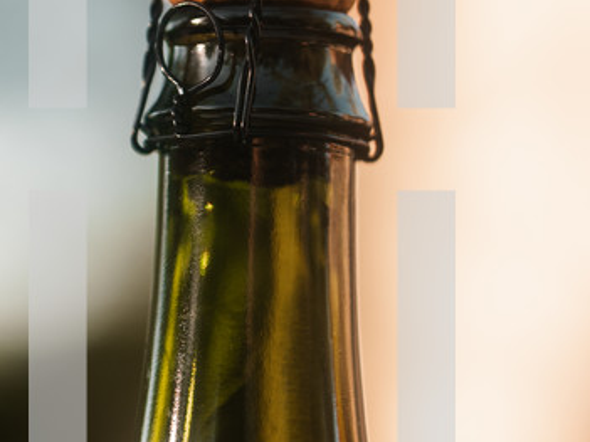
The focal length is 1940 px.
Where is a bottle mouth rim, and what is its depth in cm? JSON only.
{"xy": [269, 22], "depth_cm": 29.9}
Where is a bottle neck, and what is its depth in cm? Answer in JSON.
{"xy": [251, 373], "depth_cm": 30.7}
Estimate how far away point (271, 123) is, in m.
0.298
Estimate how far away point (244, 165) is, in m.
0.306
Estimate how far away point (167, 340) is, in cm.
31.3
